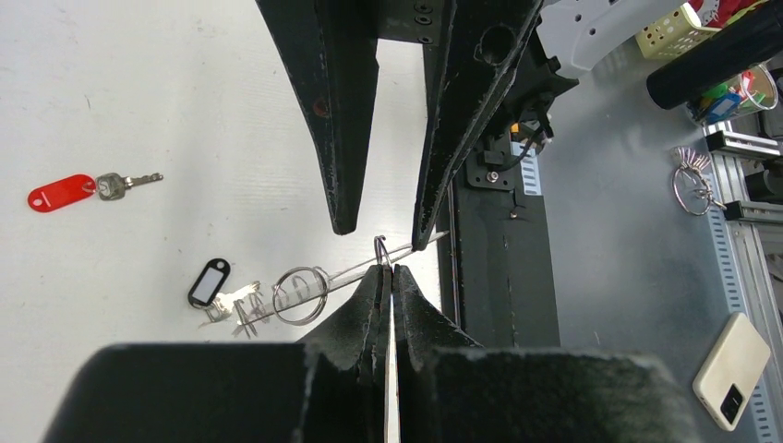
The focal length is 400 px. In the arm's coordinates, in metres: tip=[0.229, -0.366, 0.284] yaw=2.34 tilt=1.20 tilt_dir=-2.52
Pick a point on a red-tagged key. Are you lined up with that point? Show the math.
Red-tagged key: at (72, 189)
Going straight down, the gripper lands at: (300, 318)
Offset right in the picture ~ -0.203 m
Offset up in the picture ~ 0.102 m
Picture right, in the arm's axes = (cos(yaw), sin(yaw)) = (cos(2.34), sin(2.34)) = (-0.696, 0.718)
Picture up, in the arm's axes = (-sin(yaw), cos(yaw)) = (-0.718, -0.696)
Move = offset right * picture right + offset up * picture up = -0.203 * (-0.696, 0.718) + 0.102 * (-0.718, -0.696) = (0.068, -0.217) m
Goal = tip + move = (0.229, -0.366) + (0.068, -0.217) = (0.297, -0.583) m
Distance to move = sqrt(0.068**2 + (-0.217)**2) = 0.227 m
Lined up (within 0.02 m)? 0.227 >= 0.02, so no
